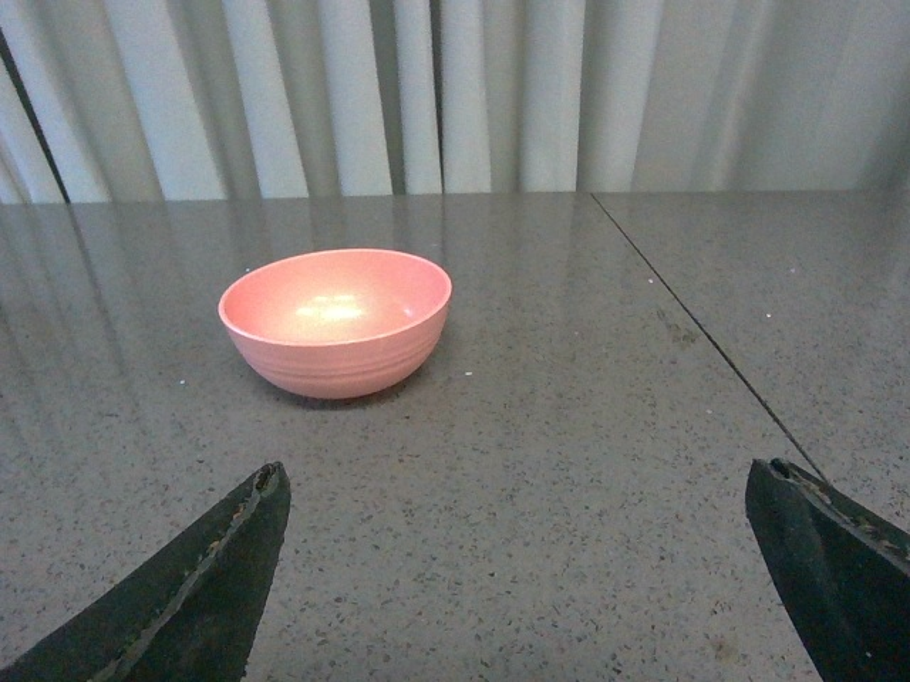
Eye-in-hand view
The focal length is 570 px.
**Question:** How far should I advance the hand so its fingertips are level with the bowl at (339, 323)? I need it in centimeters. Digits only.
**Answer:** 28.5

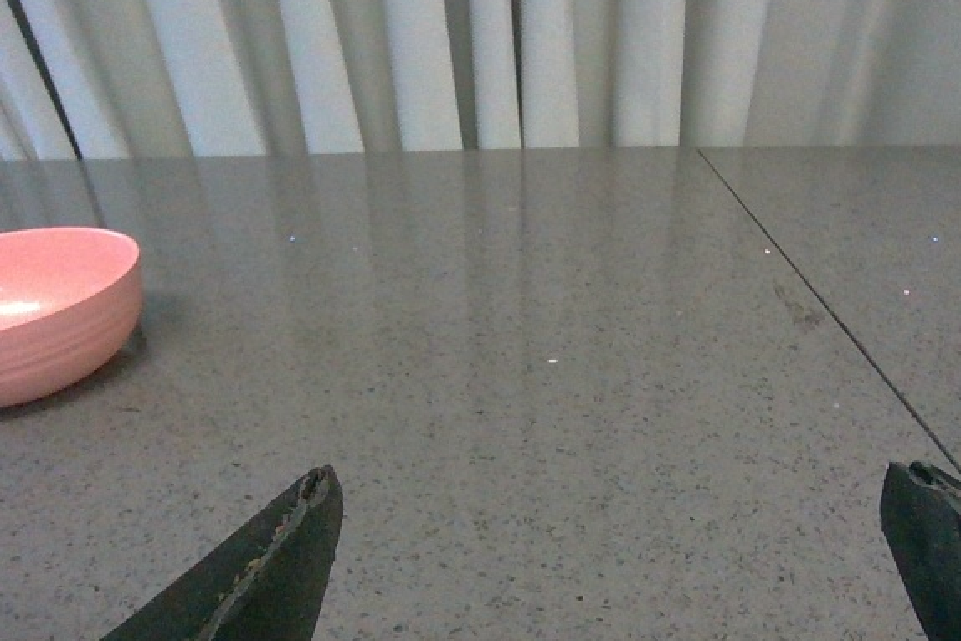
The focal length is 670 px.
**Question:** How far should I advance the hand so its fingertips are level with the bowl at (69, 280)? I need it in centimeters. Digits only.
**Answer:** 27.7

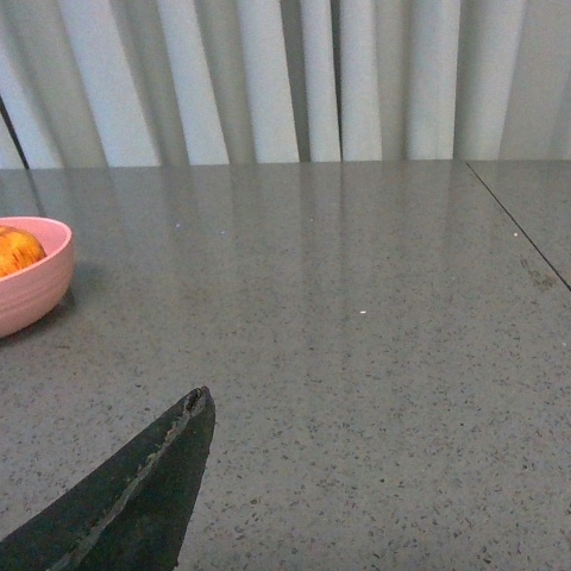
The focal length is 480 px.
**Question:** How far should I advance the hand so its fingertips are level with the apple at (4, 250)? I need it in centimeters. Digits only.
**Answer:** 22.7

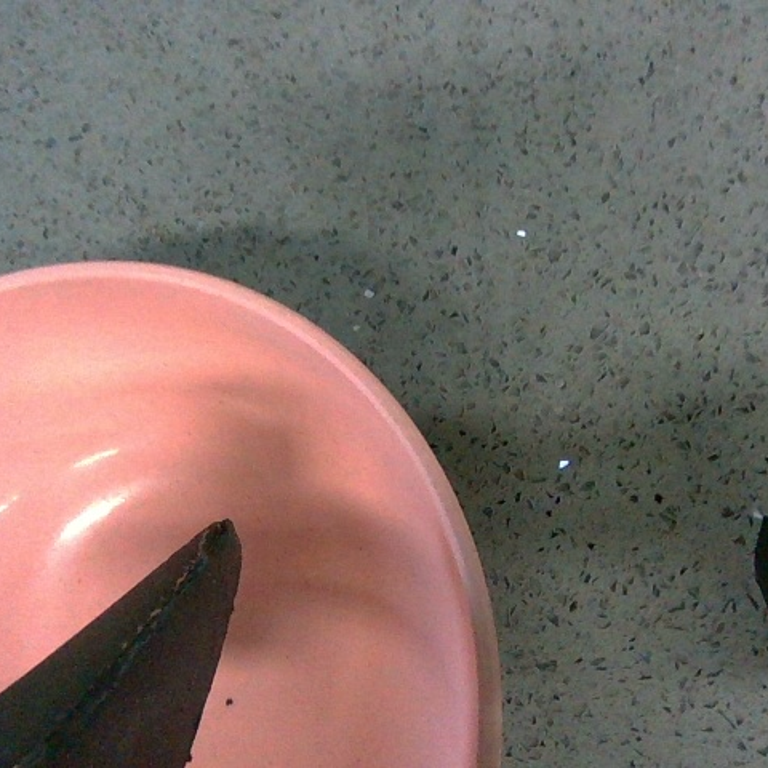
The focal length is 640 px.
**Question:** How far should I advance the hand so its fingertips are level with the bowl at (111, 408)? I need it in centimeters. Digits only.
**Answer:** 4.0

